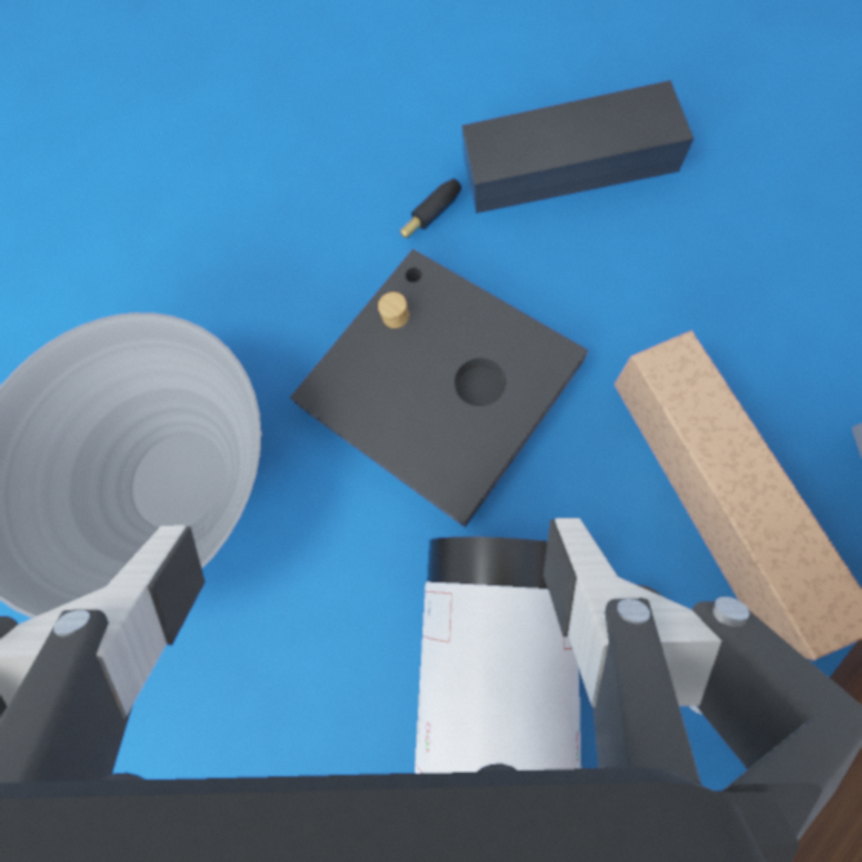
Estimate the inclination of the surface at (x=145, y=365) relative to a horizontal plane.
52 deg
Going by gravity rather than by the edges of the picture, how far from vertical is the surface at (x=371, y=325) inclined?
90 deg
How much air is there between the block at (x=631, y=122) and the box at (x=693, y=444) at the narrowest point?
9.7 cm
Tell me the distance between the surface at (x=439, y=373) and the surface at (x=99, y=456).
15.6 cm
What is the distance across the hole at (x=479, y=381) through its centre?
2.2 cm
